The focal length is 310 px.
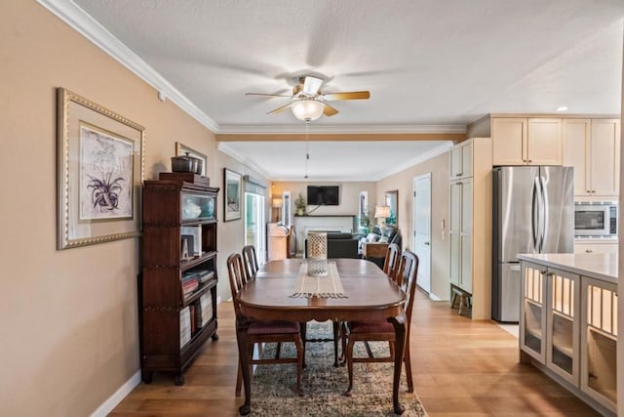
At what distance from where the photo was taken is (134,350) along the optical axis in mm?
2336

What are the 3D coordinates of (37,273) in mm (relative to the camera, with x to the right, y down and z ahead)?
(-1333, 317, 1518)

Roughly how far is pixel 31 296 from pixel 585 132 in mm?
5141

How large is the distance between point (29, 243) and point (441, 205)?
15.2ft

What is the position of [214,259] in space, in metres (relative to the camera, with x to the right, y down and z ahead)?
(-1.00, 0.52, 3.21)

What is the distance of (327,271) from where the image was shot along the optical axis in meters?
2.72

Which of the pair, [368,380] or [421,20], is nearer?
[421,20]

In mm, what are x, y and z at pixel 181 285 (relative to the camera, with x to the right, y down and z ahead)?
(-986, 584, 2367)

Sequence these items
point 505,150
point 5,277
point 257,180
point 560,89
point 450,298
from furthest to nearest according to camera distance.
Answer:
point 257,180 → point 450,298 → point 505,150 → point 560,89 → point 5,277

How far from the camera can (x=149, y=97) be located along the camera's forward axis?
8.34 feet

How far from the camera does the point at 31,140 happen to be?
58.3 inches

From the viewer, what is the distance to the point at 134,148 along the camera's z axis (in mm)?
2295

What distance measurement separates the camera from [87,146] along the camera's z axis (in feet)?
5.98

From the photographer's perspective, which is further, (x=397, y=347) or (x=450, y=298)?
(x=450, y=298)

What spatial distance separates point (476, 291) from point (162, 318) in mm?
3341

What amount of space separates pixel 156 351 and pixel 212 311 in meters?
0.81

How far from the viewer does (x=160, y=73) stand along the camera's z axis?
254cm

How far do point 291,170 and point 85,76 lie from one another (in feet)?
21.0

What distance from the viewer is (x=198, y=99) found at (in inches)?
123

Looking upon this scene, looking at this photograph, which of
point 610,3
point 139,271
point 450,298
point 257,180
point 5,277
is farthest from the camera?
point 257,180

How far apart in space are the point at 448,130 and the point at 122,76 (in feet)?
12.1

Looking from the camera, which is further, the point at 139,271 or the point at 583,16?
the point at 139,271

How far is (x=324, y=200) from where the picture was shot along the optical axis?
32.4 feet
